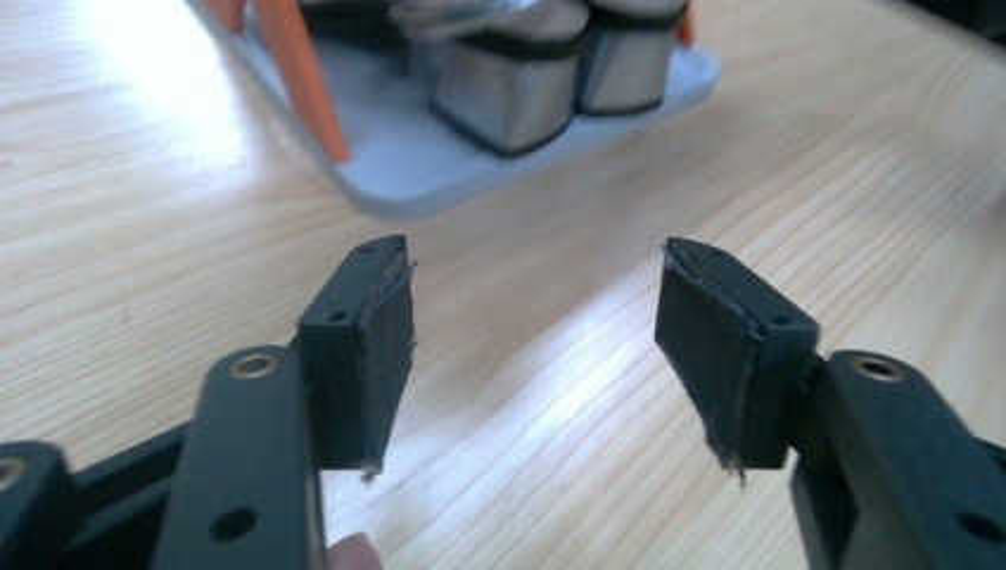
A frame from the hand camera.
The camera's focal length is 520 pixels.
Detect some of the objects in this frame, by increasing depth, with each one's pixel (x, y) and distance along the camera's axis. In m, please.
orange plastic rod: [293, 53]; 0.189 m
metal container: [508, 89]; 0.204 m
gray plastic tray: [404, 162]; 0.215 m
metal container: [625, 65]; 0.234 m
orange plastic rod: [689, 27]; 0.311 m

